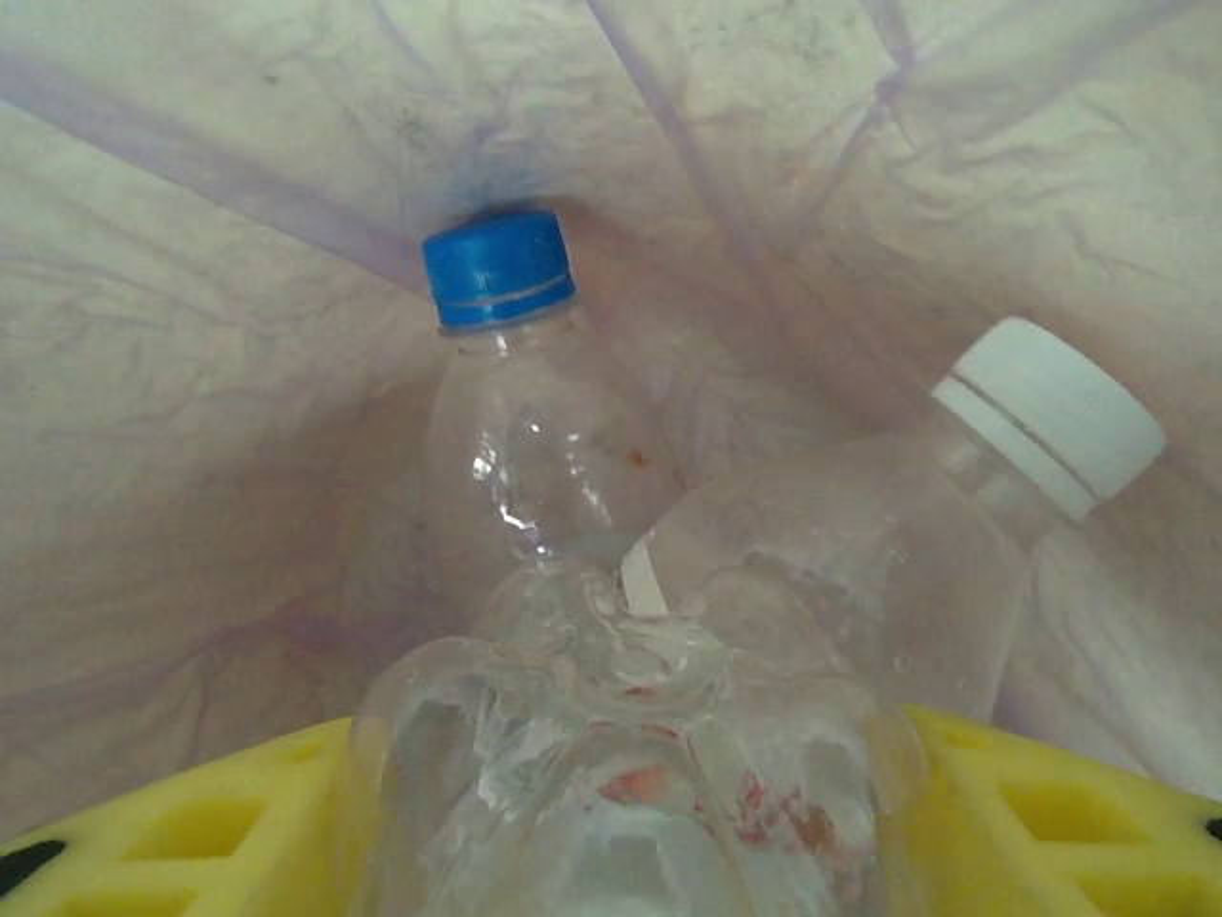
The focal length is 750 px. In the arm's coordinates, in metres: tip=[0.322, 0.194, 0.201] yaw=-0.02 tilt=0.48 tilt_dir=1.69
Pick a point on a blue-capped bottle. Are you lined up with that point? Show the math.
Blue-capped bottle: pixel (548, 463)
Spot straight below the gripper: (630, 751)
Offset right in the image ≈ -0.023 m
Offset up in the image ≈ 0.039 m
Image right, in the arm's axes = (cos(yaw), sin(yaw)) = (cos(-0.02), sin(-0.02)) = (1.000, -0.020)
Image up, in the arm's axes = (-sin(yaw), cos(yaw)) = (0.020, 1.000)
Move = offset right × image right + offset up × image up = -0.023 × (1.000, -0.020) + 0.039 × (0.020, 1.000) = (-0.022, 0.039) m
New position = tip + move = (0.322, 0.194) + (-0.022, 0.039) = (0.300, 0.233) m
Distance to move = √((-0.022)² + 0.039²) = 0.045 m
Lined up (within 0.02 m)? 0.045 ≥ 0.02, so no
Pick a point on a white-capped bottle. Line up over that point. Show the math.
White-capped bottle: pixel (902, 533)
Spot straight below the gripper: (630, 751)
Offset right in the image ≈ 0.042 m
Offset up in the image ≈ 0.025 m
Image right, in the arm's axes = (cos(yaw), sin(yaw)) = (cos(-0.02), sin(-0.02)) = (1.000, -0.020)
Image up, in the arm's axes = (-sin(yaw), cos(yaw)) = (0.020, 1.000)
Move = offset right × image right + offset up × image up = 0.042 × (1.000, -0.020) + 0.025 × (0.020, 1.000) = (0.043, 0.024) m
New position = tip + move = (0.322, 0.194) + (0.043, 0.024) = (0.365, 0.218) m
Distance to move = √(0.043² + 0.024²) = 0.049 m
Lined up before the move (within 0.02 m)? 0.049 ≥ 0.02, so no
